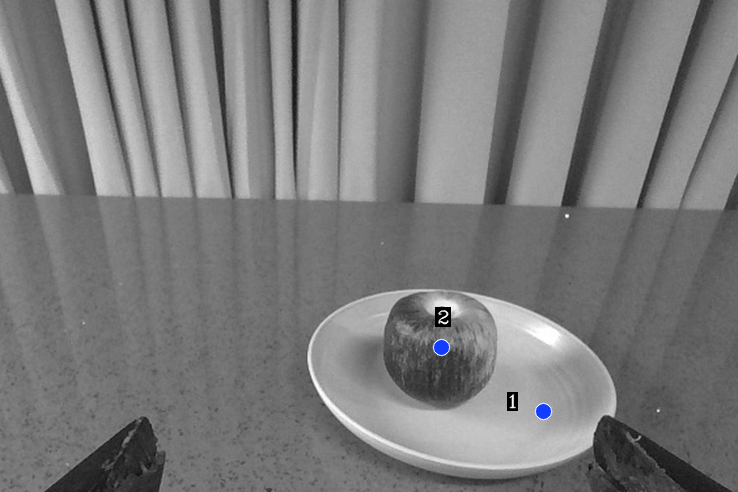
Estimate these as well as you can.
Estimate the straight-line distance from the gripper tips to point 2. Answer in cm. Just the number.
20.7
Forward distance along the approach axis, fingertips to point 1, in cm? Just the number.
17.8
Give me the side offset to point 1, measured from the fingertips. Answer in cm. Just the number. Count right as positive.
13.5
